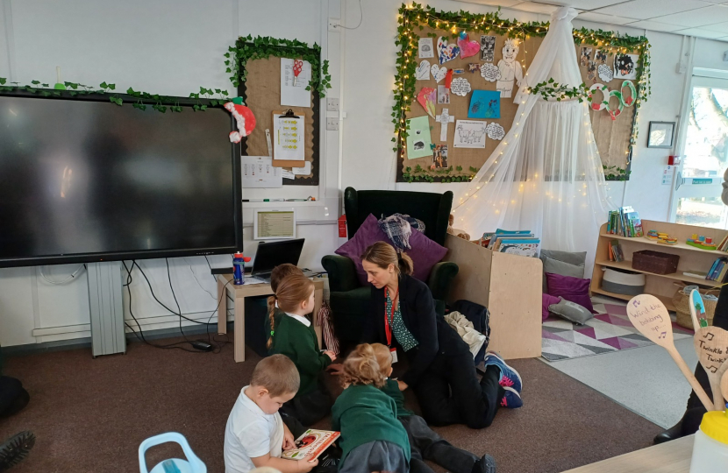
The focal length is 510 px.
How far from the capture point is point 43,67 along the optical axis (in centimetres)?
315

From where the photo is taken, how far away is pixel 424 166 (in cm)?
441

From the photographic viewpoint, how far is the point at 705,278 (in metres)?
4.30

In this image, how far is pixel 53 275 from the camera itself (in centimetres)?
336

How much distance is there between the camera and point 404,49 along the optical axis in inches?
163

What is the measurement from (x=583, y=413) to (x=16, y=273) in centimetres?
351

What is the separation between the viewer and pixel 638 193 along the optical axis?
5.46 m

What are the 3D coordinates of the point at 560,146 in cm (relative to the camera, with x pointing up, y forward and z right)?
(81, 458, 178)

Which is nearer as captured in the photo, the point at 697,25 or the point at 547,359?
the point at 547,359

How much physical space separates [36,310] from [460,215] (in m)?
3.31

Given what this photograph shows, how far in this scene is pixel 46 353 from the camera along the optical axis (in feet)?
11.1

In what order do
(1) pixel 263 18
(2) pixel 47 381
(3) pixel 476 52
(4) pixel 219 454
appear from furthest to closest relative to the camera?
(3) pixel 476 52
(1) pixel 263 18
(2) pixel 47 381
(4) pixel 219 454

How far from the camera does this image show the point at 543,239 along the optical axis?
4.79m

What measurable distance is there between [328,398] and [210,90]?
7.00 feet

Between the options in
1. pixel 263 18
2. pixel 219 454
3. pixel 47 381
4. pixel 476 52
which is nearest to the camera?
pixel 219 454

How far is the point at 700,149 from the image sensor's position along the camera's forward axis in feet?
18.9

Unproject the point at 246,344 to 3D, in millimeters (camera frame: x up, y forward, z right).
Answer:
(-763, 3580, -825)

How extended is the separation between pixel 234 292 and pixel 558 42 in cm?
342

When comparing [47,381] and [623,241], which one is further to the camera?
[623,241]

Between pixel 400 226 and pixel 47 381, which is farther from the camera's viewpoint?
pixel 400 226

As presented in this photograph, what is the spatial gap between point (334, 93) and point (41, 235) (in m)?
2.20

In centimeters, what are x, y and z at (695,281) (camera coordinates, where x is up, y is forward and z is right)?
(-39, 434, 283)

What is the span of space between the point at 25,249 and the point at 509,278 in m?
2.98
